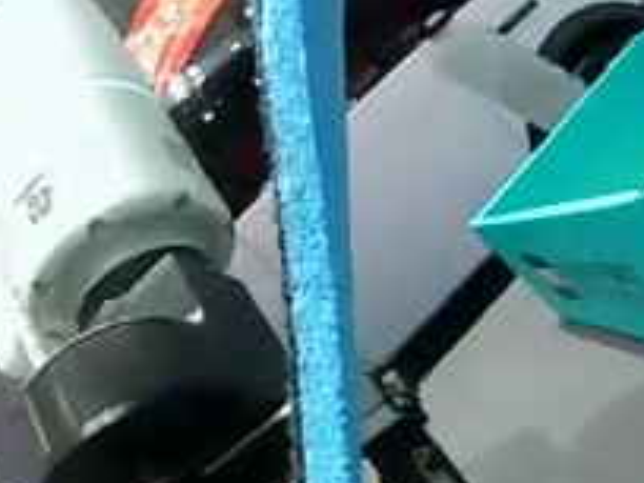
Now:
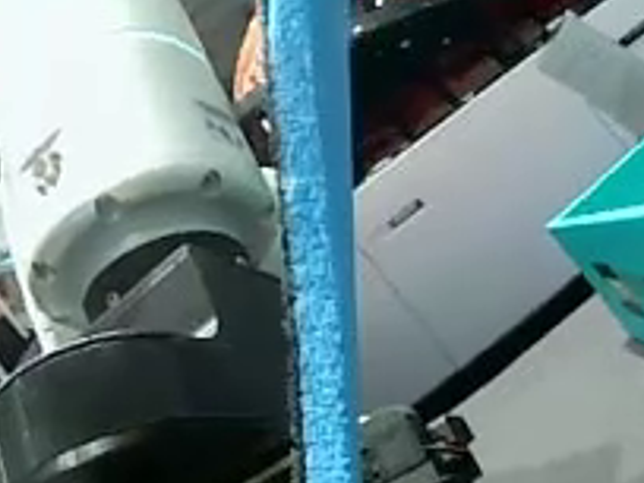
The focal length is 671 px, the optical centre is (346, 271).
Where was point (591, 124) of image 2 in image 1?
[479, 113]
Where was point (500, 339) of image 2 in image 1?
[412, 332]
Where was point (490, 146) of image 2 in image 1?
[380, 146]
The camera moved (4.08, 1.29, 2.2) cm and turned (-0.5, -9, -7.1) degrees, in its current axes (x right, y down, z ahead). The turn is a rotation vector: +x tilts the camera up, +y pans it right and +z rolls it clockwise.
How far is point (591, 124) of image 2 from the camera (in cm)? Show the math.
Same point in image 1: (479, 113)
Lens distortion: too large to triangulate
Estimated depth ≈ 246.7 cm
